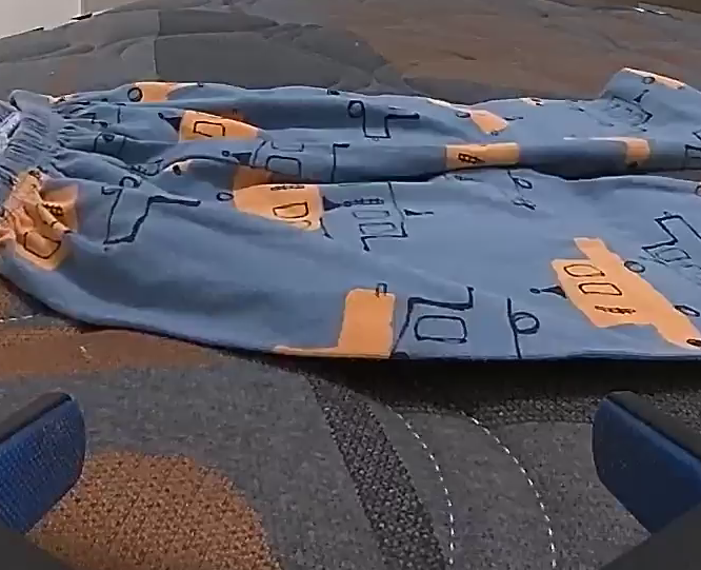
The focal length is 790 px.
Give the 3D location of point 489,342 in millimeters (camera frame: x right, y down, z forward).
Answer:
(42, 18, 238)

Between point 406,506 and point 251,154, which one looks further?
point 251,154

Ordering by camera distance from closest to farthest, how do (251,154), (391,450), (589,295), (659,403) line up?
(391,450) < (659,403) < (589,295) < (251,154)

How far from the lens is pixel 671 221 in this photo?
378mm

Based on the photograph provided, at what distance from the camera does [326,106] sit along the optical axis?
0.46 meters

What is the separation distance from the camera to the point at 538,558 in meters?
0.18

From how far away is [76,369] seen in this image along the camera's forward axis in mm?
232

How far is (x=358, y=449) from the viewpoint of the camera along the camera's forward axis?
21.1 cm

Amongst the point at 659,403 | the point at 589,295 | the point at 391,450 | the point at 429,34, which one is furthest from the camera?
the point at 429,34

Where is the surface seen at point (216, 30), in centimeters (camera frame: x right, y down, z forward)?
(-14.1, -26.5, 79.6)

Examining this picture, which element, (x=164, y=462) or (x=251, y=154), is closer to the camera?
(x=164, y=462)

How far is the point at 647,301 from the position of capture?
0.948 feet

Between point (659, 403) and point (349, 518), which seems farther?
point (659, 403)

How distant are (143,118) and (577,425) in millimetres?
283

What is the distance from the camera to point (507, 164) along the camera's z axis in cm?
41.1

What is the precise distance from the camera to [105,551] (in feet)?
0.56

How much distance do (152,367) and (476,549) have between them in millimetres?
111

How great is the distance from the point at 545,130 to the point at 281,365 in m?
0.27

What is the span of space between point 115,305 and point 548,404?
0.15m

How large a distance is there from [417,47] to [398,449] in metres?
0.64

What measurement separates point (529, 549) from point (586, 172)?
0.29 metres

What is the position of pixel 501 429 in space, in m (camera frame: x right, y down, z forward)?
(0.044, 0.043, 0.229)

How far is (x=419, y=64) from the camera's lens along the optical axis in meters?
0.71
